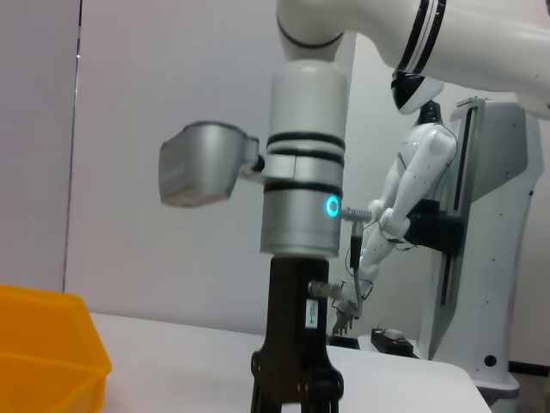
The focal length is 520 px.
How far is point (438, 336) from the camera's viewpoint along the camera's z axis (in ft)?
6.333

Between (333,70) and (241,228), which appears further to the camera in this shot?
(241,228)

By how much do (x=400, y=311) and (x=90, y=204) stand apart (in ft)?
6.215

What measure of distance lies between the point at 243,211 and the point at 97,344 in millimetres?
329

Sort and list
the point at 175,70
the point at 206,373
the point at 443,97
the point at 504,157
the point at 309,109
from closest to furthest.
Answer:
the point at 309,109, the point at 206,373, the point at 175,70, the point at 504,157, the point at 443,97

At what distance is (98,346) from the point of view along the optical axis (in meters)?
0.469

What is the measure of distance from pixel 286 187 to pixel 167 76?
430mm

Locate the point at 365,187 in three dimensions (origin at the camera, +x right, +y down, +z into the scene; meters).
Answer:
(0.429, -0.098, 2.339)

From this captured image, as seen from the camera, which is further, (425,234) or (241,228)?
(425,234)

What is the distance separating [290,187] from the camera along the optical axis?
38.8 cm

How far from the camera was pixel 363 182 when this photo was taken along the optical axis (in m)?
2.338

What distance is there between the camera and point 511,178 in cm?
181.5

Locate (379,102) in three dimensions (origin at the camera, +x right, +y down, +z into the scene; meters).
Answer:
(0.477, -0.462, 2.281)

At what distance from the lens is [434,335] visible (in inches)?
76.39

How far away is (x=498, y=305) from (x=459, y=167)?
0.507m

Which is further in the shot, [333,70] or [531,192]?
[531,192]

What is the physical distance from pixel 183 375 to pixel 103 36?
1.583 ft

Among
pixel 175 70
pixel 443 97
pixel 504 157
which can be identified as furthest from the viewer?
pixel 443 97

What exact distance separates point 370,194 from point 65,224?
1730 mm

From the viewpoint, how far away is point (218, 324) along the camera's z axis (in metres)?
0.770

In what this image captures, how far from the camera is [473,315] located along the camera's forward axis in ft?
6.181

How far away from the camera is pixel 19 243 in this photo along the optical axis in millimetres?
681

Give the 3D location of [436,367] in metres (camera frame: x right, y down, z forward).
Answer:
(0.221, 0.210, 0.698)
